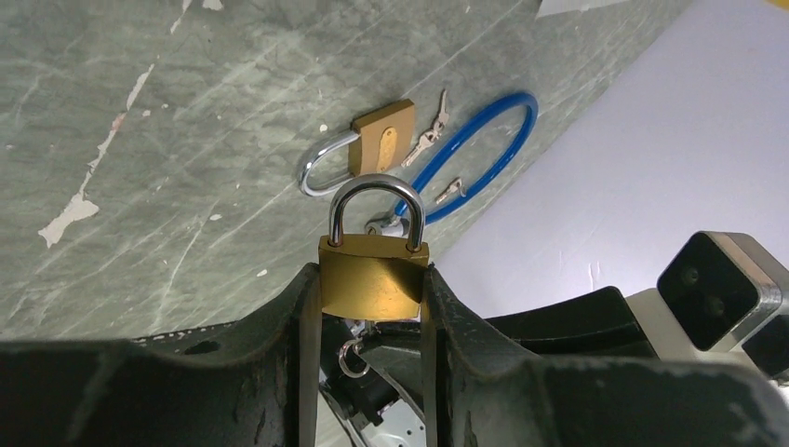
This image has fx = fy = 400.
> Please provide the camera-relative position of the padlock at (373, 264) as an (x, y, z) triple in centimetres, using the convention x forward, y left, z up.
13.1, 0.6, -1.3
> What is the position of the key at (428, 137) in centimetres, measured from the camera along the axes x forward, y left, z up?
37.6, -3.3, 8.3
